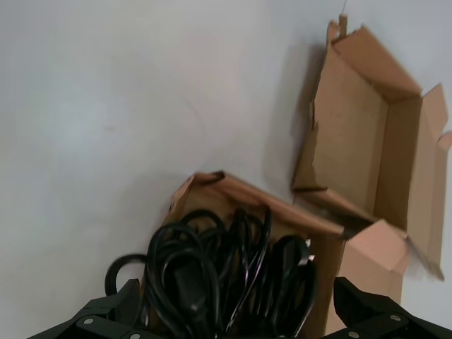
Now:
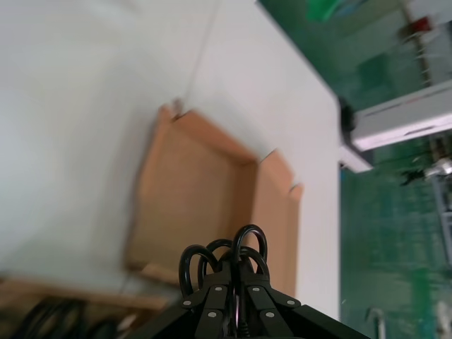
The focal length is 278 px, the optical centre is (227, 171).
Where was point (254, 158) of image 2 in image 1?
[419, 91]
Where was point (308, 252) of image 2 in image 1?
out of view
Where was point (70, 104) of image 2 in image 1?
[245, 15]
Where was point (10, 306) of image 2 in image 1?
[210, 207]
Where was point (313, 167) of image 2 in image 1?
out of view
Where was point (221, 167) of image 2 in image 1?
[374, 101]
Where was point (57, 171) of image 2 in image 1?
[237, 84]
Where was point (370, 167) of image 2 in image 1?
out of view
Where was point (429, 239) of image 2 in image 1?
out of view
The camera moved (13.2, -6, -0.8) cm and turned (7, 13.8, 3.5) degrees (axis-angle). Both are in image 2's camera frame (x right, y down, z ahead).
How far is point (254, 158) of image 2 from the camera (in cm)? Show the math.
In image 1: (419, 91)
Lens distortion: small
Corrected for the turn = (419, 91) rotated by (-7, -13.8, -3.5) degrees = (326, 126)
Parallax in x = 326 − 254 = 72 px
Pixels from centre = 326 − 227 = 99 px
Depth = (focal length × move right − pixels from centre × move ahead) / parallax = (278 × 13.2 − 99 × (-0.8)) / 72 = (3669.6 − (-79.2)) / 72 = 3748.8 / 72 = 52.1 cm
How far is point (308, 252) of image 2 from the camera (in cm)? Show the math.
In image 1: out of view, so can't triangulate
Estimated depth ≈ 64.5 cm
